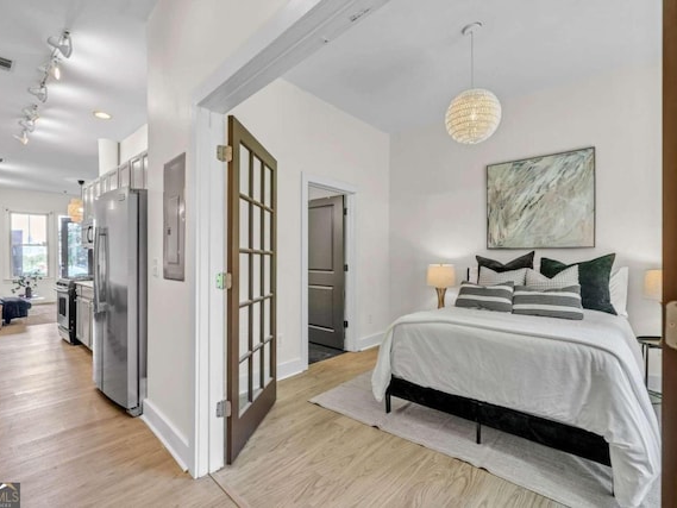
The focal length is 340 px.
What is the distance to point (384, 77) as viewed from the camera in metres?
3.32

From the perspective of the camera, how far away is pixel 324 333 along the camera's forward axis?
4.53 meters

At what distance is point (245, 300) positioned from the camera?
2.19 m

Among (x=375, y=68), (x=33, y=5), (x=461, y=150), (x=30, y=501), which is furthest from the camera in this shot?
(x=461, y=150)

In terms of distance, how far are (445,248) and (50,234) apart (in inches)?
368

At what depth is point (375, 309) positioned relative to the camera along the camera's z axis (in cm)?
460

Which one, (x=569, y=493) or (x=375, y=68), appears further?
(x=375, y=68)

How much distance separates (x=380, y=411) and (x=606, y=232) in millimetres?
2724

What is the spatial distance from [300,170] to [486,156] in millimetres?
2200

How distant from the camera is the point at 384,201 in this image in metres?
4.80

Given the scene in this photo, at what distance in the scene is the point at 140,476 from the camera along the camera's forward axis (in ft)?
5.86

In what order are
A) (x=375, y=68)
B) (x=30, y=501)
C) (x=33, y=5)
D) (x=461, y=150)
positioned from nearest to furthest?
(x=30, y=501)
(x=33, y=5)
(x=375, y=68)
(x=461, y=150)

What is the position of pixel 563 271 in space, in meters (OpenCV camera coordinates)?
(2.06, 0.16, 3.21)

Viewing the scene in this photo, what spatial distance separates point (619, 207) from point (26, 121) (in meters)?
6.17

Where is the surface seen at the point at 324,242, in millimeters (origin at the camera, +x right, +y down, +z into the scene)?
(-200, -160, 4554)

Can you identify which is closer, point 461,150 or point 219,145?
point 219,145

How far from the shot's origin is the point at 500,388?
2.06 m

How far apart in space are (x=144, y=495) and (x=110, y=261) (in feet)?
5.78

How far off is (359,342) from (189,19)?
11.8 feet

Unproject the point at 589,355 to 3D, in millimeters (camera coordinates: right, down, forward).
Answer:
(1303, 526, 1820)

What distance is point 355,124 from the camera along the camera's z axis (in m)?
4.30

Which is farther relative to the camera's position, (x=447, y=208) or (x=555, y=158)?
(x=447, y=208)

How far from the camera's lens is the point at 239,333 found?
2.07 metres
